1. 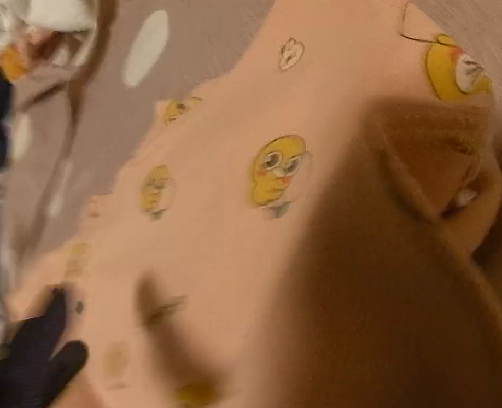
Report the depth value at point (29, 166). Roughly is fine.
Roughly 36 centimeters.
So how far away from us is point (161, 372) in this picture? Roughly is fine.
12 centimeters.
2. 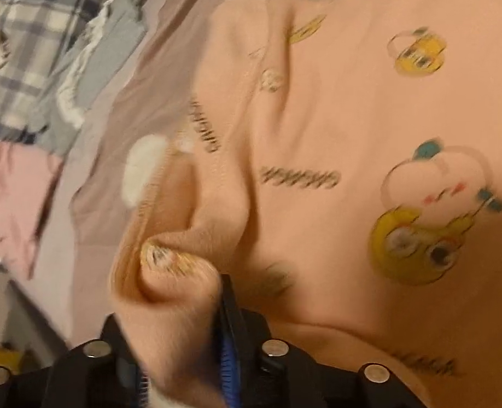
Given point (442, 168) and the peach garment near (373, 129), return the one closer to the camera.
Point (442, 168) is closest.
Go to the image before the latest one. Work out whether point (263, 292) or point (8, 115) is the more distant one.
Point (8, 115) is the farther one.
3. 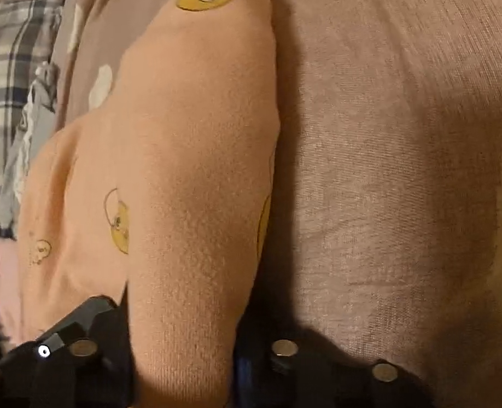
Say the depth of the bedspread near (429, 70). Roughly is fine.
I'd estimate 7 centimeters.
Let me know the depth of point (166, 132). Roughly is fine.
Close to 9 centimeters.
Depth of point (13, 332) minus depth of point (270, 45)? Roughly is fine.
I'd say 33 centimeters.
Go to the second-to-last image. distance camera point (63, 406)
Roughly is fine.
Close to 5 centimeters.
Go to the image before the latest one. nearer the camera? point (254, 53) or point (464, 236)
It's point (464, 236).
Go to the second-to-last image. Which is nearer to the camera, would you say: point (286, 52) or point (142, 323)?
Closer: point (142, 323)
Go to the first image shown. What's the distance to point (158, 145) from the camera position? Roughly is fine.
Approximately 16 centimeters.
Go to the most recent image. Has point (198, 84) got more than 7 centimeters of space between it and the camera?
Yes
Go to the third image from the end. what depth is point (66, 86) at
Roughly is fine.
Depth: 37 centimeters.
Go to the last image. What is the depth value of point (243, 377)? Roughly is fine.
About 7 centimeters from the camera.
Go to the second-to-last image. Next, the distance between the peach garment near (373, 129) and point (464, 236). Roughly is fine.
About 5 centimeters apart.
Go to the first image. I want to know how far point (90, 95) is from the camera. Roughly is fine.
Its depth is about 32 centimeters.
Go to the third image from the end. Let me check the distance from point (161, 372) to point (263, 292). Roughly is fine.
My estimate is 6 centimeters.
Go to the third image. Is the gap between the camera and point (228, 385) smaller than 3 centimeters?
No
